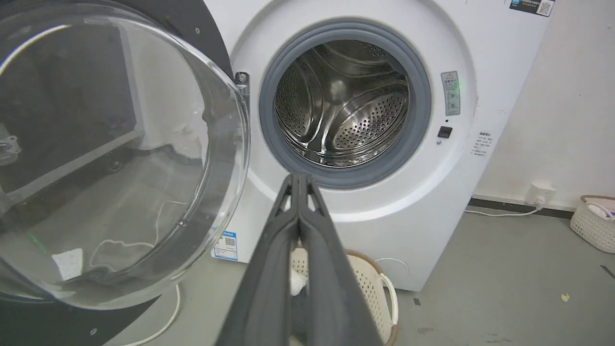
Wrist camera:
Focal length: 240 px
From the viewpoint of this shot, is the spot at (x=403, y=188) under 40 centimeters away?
No

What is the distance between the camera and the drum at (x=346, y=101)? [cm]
81.6 centimeters

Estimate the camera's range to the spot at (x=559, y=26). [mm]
748 millimeters

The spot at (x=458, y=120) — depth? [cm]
44.1 centimeters

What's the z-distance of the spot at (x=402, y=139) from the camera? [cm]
48.5 centimeters

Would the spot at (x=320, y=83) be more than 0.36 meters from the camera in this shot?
Yes

